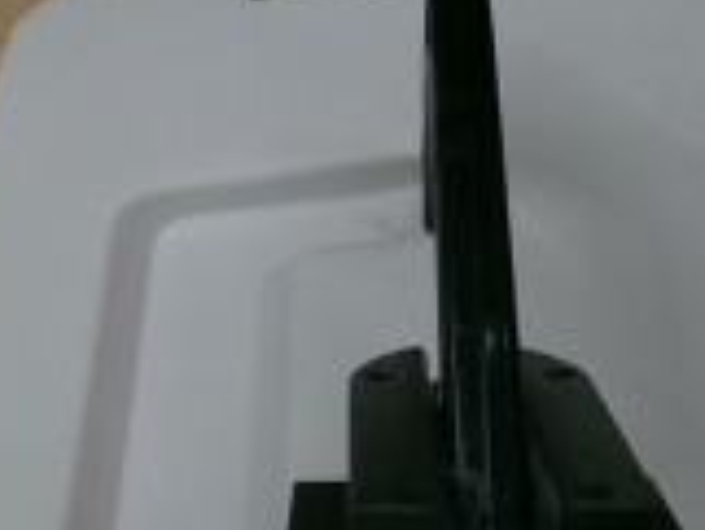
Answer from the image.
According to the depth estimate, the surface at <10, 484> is 172 mm from the camera.
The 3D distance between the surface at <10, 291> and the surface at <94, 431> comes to 35 mm.
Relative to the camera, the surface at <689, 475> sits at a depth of 153 mm.
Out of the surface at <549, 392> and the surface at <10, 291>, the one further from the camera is the surface at <10, 291>.
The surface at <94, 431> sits 176 mm from the camera.
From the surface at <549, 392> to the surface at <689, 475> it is 74 mm.
